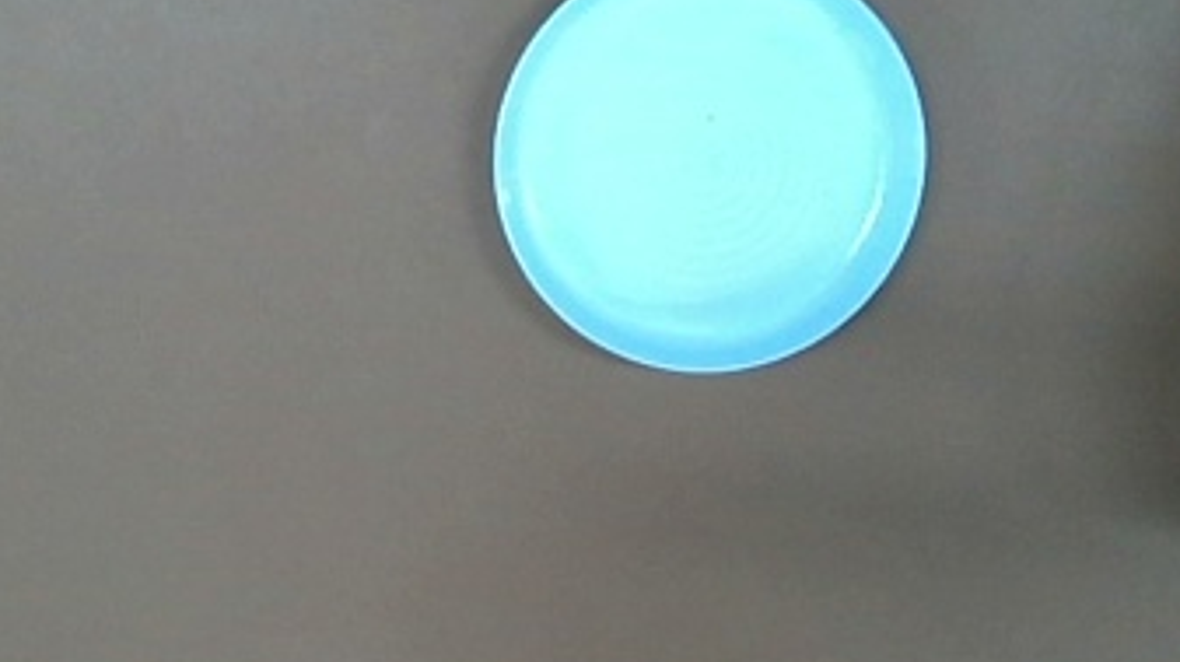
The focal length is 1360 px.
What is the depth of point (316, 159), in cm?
61.9
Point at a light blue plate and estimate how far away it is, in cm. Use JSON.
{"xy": [709, 131], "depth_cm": 60.0}
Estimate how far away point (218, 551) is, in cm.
65.4
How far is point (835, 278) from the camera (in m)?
0.602
